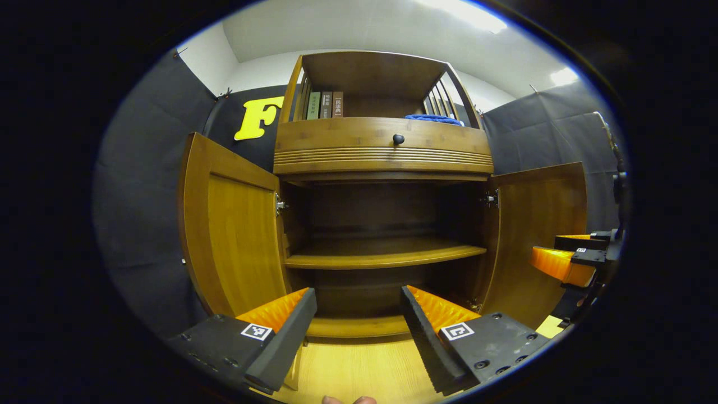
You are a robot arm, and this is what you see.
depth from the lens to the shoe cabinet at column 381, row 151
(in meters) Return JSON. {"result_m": 0.38}
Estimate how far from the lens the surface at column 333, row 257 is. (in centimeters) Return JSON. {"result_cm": 43}
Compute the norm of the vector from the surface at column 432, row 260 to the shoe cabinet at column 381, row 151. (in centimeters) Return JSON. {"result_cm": 31}
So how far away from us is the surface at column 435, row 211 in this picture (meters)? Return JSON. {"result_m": 0.74}
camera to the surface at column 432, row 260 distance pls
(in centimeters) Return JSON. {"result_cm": 39}
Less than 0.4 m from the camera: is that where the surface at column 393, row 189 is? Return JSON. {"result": false}
